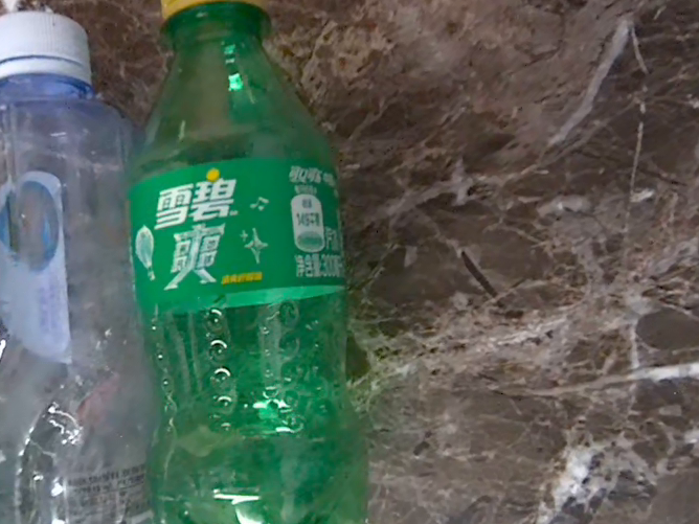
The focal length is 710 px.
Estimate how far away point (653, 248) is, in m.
0.216
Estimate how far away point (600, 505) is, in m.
0.217
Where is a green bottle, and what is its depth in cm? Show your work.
Location: (248, 318)
Endpoints: (134, 269), (344, 249)
Size in the image = √((344 − 134)² + (269 − 249)²) = 211 px
Physical size ≈ 5.6 cm
Distance from the camera = focal length × physical size / size in the image = 710 × 5.6 / 211 = 18.8 cm
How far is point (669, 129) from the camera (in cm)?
21.5
